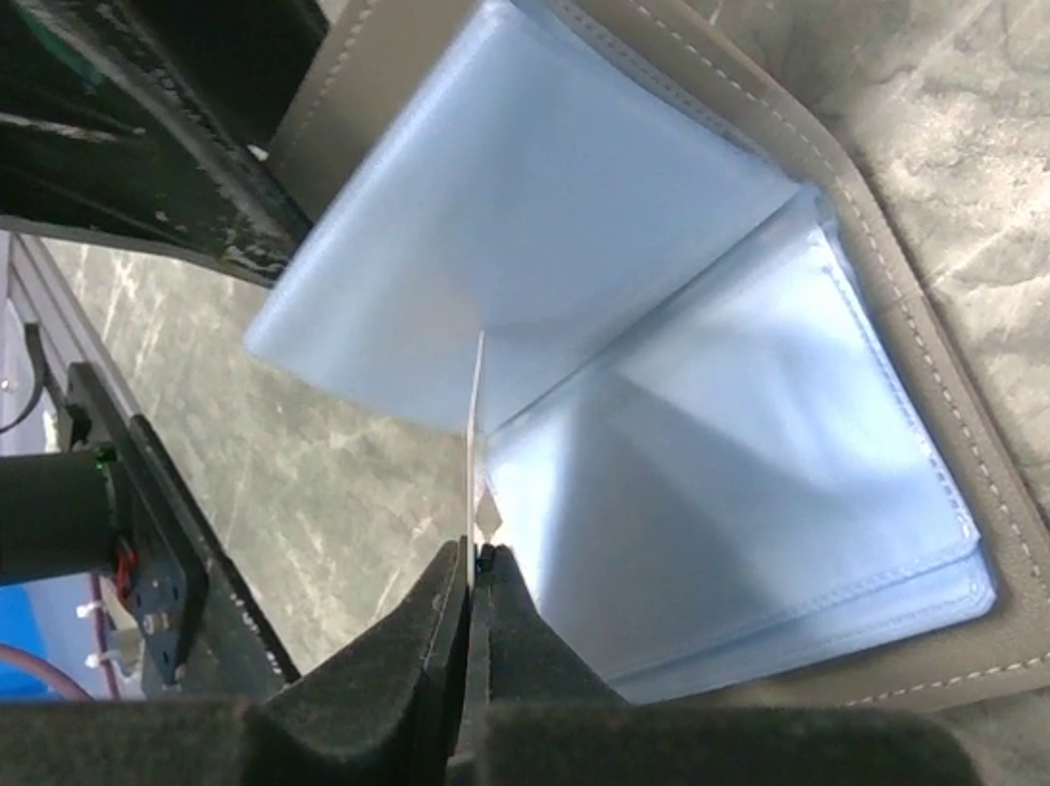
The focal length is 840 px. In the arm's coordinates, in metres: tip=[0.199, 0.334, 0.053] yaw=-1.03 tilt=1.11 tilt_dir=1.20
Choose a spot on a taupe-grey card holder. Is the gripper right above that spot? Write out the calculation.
Taupe-grey card holder: at (1029, 644)
Where the gripper would land: (591, 543)
Offset right in the picture: about 0.074 m
Offset up in the picture: about -0.006 m
Picture right, in the arm's axes = (cos(yaw), sin(yaw)) = (cos(-1.03), sin(-1.03)) = (0.515, -0.857)
Picture up, in the arm's axes = (-sin(yaw), cos(yaw)) = (0.857, 0.515)
Move = offset right * picture right + offset up * picture up = 0.074 * (0.515, -0.857) + (-0.006) * (0.857, 0.515) = (0.033, -0.067) m
Goal = tip + move = (0.199, 0.334) + (0.033, -0.067) = (0.232, 0.267) m
Distance to move = sqrt(0.033^2 + (-0.067)^2) = 0.075 m
Lined up (within 0.02 m)? 0.075 >= 0.02, so no
